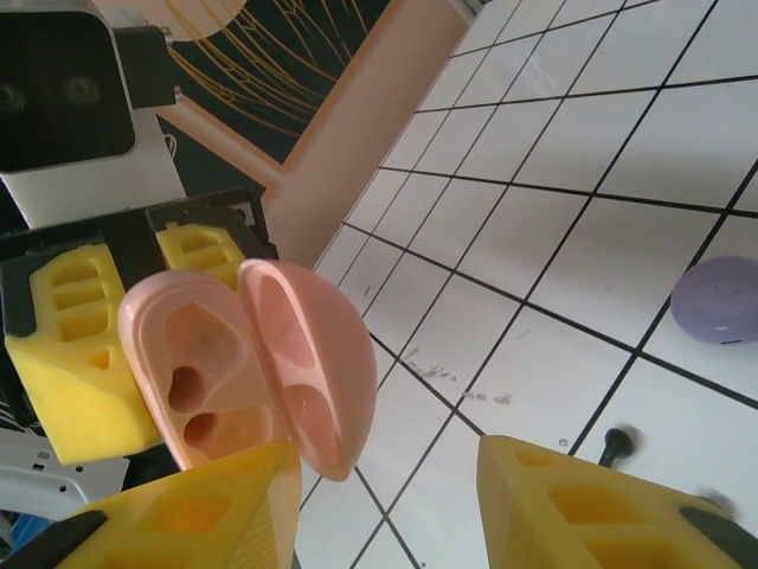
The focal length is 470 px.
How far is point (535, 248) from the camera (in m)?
0.384
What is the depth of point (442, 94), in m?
0.672
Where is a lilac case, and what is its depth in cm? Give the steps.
Pixel: (717, 299)
Opposite edges: (714, 257), (714, 343)
Size in the image = 343 - 257 = 86 px
Real size: about 4.7 cm
Depth = focal length * real size / size in the image = 470 * 4.7 / 86 = 25.7 cm
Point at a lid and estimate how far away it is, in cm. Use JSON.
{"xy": [310, 356], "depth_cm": 9.0}
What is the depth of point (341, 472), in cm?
9.9
